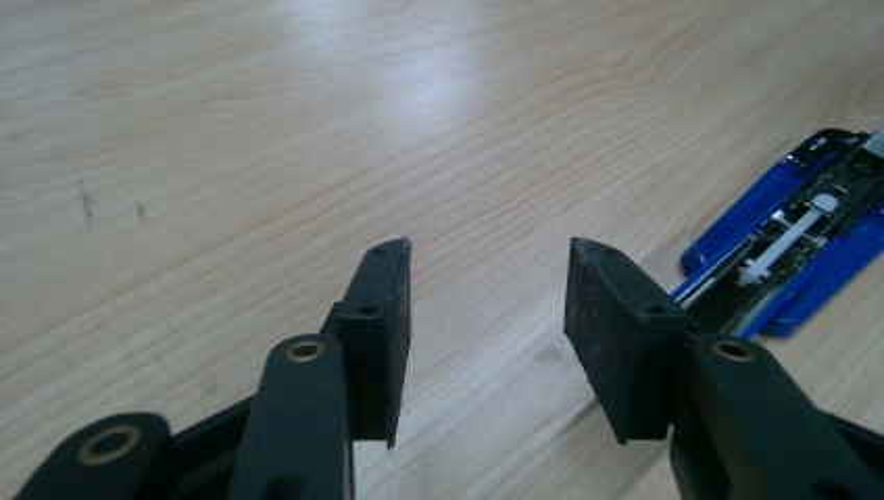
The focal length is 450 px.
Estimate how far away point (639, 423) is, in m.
0.078
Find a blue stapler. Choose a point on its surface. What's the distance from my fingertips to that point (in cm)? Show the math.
Where the fingertips would meet: at (480, 280), depth ≈ 11.4 cm
Blue stapler: at (797, 236), depth ≈ 16.7 cm
Forward = object depth - fingertip depth = 16.7 - 11.4 = 5.3 cm
Right of the fingertips ≈ 12.2 cm
Down from the fingertips ≈ -1.3 cm
Straight-line distance = √(forward² + right² + down²) = √(5.3² + 12.2² + (-1.3)²) = 13.4 cm
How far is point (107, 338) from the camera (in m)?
0.172
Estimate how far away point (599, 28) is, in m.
0.322
